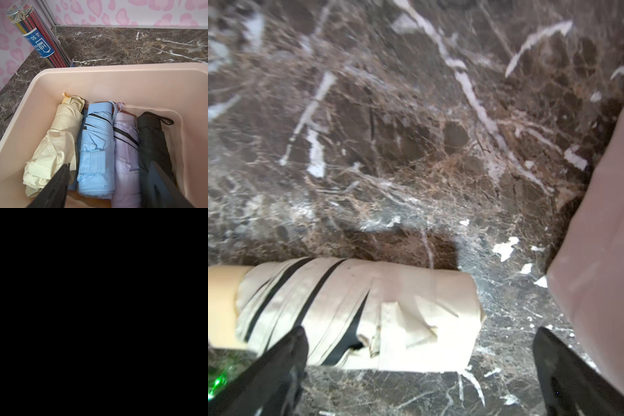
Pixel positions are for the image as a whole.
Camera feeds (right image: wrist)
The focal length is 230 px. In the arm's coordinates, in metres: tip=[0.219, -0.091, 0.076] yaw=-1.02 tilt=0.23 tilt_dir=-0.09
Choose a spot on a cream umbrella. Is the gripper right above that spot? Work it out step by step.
Cream umbrella: at (400, 306)
Going straight down, the gripper lands at: (412, 296)
Gap right in the image ≈ -0.006 m
Gap up in the image ≈ -0.002 m
Image right, in the arm's axes = (cos(yaw), sin(yaw)) = (cos(-1.02), sin(-1.02)) = (0.523, -0.852)
Image up, in the arm's axes = (-sin(yaw), cos(yaw)) = (0.852, 0.523)
Move = gap right * image right + gap up * image up = -0.006 * (0.523, -0.852) + (-0.002) * (0.852, 0.523) = (-0.005, 0.004) m
Target = tip + move = (0.219, -0.091) + (-0.005, 0.004) = (0.214, -0.087) m
Length of the move = sqrt((-0.005)^2 + 0.004^2) = 0.006 m
Lined up (within 0.02 m)? 0.006 < 0.02, so yes
